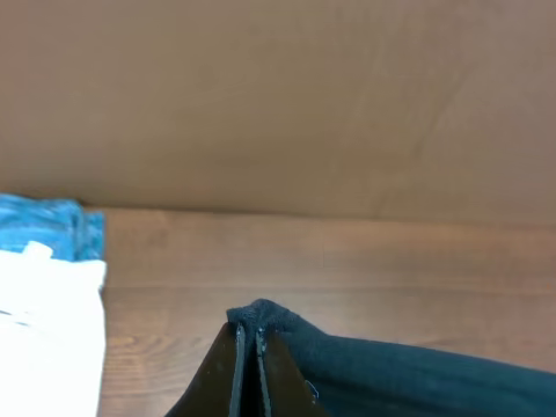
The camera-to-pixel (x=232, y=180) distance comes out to 68.1 cm.
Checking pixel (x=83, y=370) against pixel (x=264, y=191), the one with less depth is pixel (x=83, y=370).
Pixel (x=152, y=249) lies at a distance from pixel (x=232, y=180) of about 19.4 cm.
